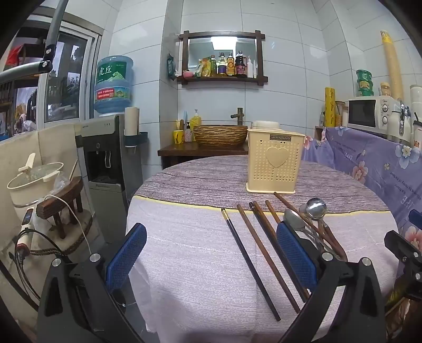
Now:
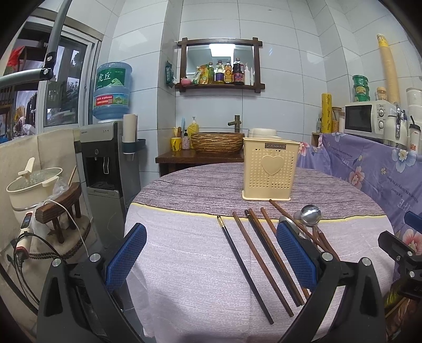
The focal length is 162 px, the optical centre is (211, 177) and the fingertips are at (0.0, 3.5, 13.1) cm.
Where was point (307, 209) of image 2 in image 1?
[313, 202]
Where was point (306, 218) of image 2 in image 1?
[312, 211]
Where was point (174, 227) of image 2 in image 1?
[177, 220]
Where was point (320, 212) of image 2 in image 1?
[325, 205]
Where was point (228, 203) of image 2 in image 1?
[232, 195]
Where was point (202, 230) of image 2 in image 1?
[206, 224]
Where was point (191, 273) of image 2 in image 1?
[195, 268]
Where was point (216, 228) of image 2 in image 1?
[221, 221]
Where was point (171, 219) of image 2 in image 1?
[174, 212]
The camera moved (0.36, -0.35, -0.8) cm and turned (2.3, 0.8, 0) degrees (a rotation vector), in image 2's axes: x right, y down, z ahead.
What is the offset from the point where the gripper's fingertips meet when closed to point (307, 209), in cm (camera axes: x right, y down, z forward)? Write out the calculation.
Match in image 1: (313, 202)
Lens distortion: too large to triangulate
Depth ≈ 28.9 cm
Right of the camera ≈ 20.1 cm
Down from the camera ≈ 6.7 cm
From the fingertips = (right, down, depth) - fingertips = (20.1, 6.7, 28.9) - (0.0, 3.5, 13.1) = (20.1, 3.2, 15.8) cm
Between the fingers? no
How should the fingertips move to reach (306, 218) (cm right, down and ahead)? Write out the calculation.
Match in image 1: (312, 211)
Lens distortion: too large to triangulate
Depth ≈ 27.8 cm
Right of the camera ≈ 19.2 cm
Down from the camera ≈ 8.3 cm
From the fingertips = (right, down, depth) - fingertips = (19.2, 8.3, 27.8) - (0.0, 3.5, 13.1) = (19.2, 4.8, 14.7) cm
Between the fingers? no
